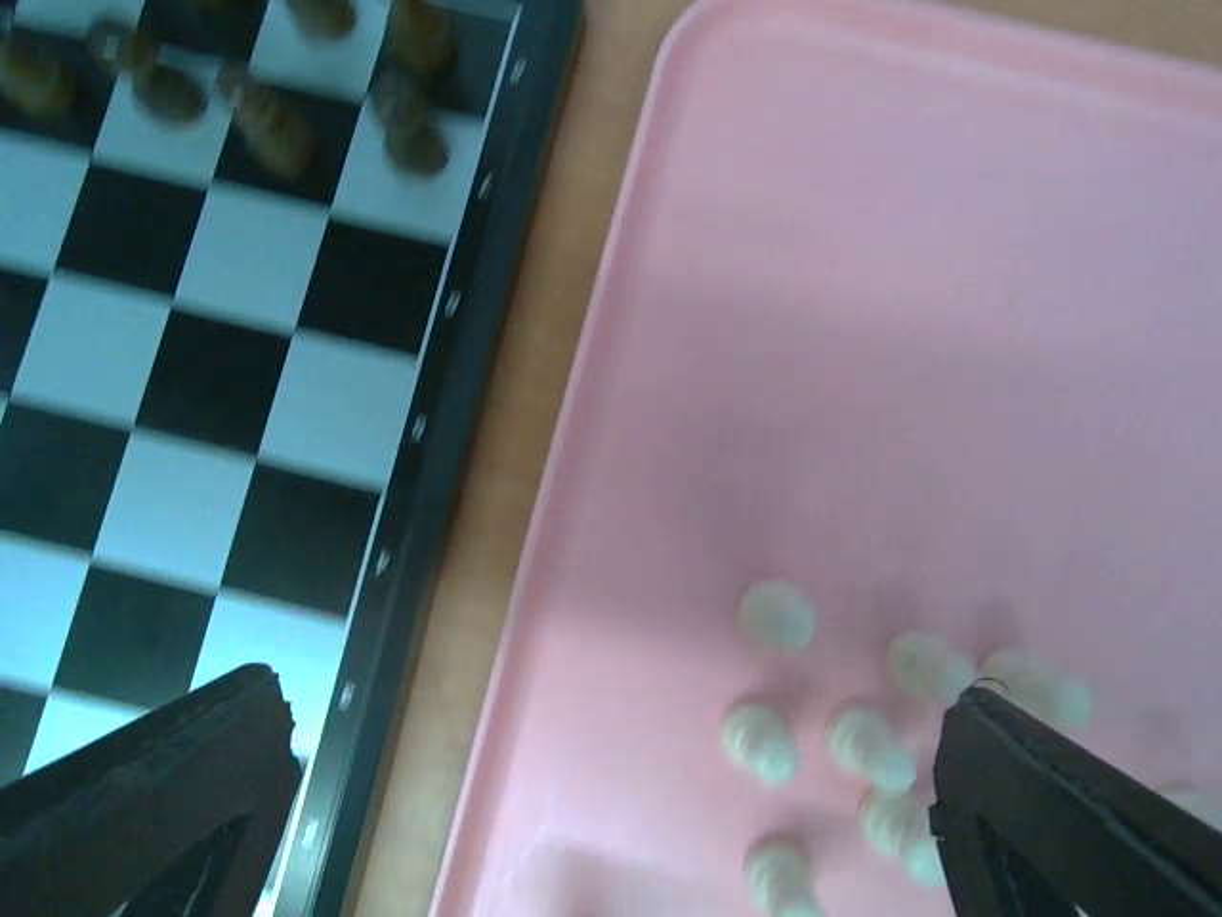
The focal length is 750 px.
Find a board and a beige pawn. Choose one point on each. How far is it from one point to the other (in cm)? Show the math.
Board: pixel (249, 354), depth ≈ 18.2 cm
Beige pawn: pixel (277, 134), depth ≈ 17.7 cm
Gap across the image ≈ 5.3 cm
Depth gap = 18.2 − 17.7 = 0.5 cm
Total distance = √(gap across the image² + depth gap²) = √(5.3² + 0.5²) = 5.3 cm
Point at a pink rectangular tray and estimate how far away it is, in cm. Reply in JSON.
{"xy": [898, 371], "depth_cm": 19.7}
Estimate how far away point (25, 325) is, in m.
0.183
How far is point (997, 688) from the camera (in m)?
0.184
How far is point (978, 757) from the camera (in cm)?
8.0
